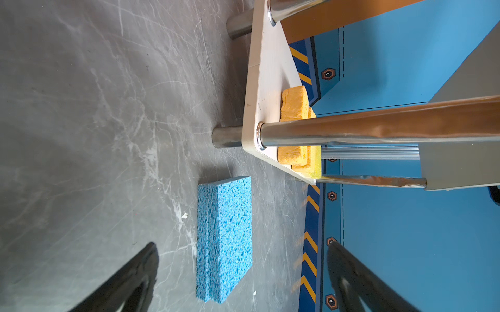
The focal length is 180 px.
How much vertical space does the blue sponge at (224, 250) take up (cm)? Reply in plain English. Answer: Its top is 3.1 centimeters up.
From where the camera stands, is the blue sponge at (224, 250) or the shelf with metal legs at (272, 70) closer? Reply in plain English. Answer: That would be the blue sponge.
